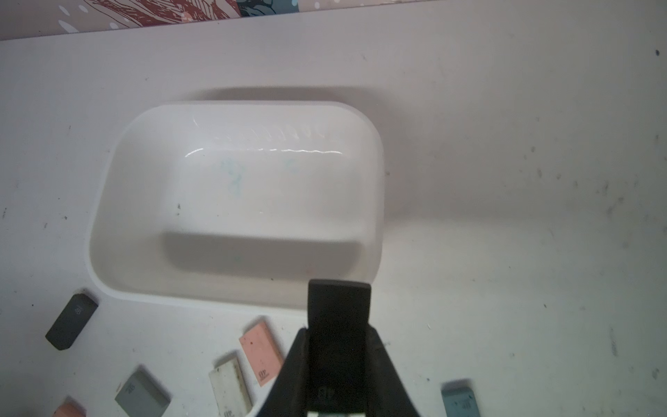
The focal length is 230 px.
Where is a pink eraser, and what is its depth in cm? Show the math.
Pixel: (265, 358)
Edges: (248, 360), (276, 346)
Size in the image = √((276 − 248)² + (360 − 346)²) = 31 px
Real size ≈ 2.8 cm
Depth = focal length × real size / size in the image = 230 × 2.8 / 31 = 20.8 cm
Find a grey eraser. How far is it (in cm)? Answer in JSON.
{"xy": [142, 400], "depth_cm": 21.4}
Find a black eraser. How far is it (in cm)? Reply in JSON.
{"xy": [73, 319], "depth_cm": 23.8}
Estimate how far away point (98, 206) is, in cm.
20.2
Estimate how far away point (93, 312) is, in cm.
24.5
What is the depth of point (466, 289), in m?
0.219
